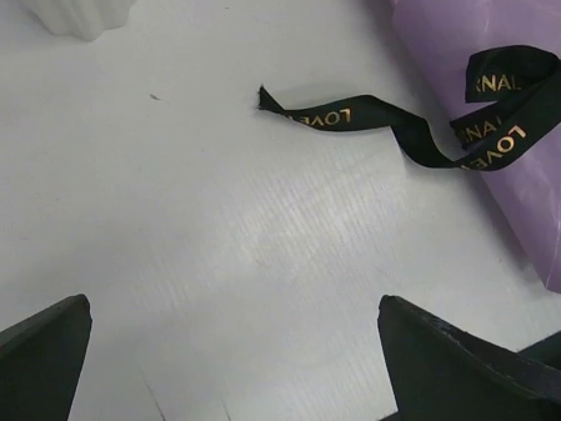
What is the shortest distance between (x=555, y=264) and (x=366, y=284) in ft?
0.404

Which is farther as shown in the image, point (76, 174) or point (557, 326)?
point (557, 326)

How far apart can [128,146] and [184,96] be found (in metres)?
0.052

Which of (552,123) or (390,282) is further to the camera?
(390,282)

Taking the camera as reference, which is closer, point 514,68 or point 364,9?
point 514,68

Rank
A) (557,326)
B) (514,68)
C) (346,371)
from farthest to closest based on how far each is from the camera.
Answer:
(557,326) → (346,371) → (514,68)

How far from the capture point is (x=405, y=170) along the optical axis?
1.179ft

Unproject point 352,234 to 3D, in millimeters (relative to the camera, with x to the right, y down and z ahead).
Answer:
(50, 17, 350)

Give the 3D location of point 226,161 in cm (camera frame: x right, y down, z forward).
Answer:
(-3.7, -3.3, 33.9)

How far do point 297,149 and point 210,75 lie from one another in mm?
79

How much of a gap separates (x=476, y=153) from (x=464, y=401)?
25.9 centimetres

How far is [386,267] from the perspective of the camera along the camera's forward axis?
1.155ft

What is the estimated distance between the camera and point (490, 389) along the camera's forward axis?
0.083 m

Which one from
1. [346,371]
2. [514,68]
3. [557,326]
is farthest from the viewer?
[557,326]

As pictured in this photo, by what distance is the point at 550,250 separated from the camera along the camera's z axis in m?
0.336

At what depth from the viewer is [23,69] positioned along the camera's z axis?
32.2 cm

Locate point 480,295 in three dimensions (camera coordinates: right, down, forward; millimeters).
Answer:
(144, 62, 362)

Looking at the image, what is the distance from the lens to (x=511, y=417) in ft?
0.253

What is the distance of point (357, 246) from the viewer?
13.77 inches

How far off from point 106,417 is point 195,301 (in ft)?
0.325

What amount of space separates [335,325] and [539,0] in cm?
23.6

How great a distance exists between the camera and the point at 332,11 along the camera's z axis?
359 mm

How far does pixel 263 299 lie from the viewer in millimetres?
336
